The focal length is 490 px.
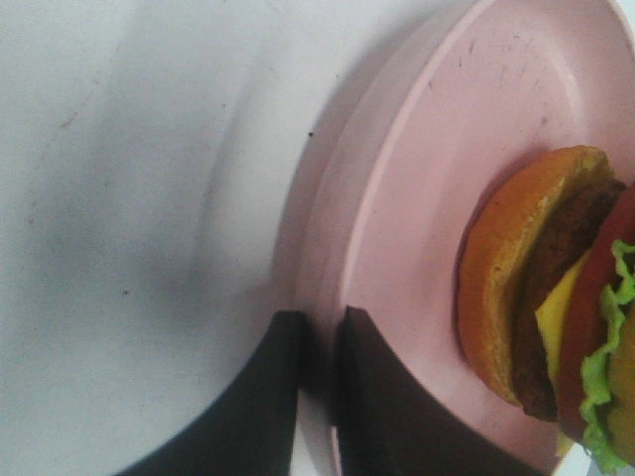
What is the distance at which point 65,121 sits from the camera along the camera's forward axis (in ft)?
0.355

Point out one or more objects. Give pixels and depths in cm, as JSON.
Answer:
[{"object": "burger", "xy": [556, 308], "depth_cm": 15.6}, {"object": "pink plate", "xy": [417, 219], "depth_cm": 17.2}]

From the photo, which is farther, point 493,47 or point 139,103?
point 493,47

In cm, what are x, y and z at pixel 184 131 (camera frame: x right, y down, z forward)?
(-3.4, -2.2, 12.5)

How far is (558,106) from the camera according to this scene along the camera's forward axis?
0.678ft

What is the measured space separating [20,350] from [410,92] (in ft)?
0.334

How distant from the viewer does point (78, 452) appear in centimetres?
11.8

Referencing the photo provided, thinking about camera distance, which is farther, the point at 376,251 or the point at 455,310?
the point at 455,310

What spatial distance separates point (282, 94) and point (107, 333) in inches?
3.07

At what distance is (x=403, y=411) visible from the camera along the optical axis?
0.075m

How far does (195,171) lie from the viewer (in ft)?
0.420

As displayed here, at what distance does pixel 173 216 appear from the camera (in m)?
0.126

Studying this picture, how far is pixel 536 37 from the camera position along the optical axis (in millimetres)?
189

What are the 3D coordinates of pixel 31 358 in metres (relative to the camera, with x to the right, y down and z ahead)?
(-0.062, 0.030, 0.109)

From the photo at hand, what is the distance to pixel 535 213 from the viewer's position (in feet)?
0.567

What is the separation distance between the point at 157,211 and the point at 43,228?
2.5 centimetres

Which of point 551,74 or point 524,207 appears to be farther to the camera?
point 551,74

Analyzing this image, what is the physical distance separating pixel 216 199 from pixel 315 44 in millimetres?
55
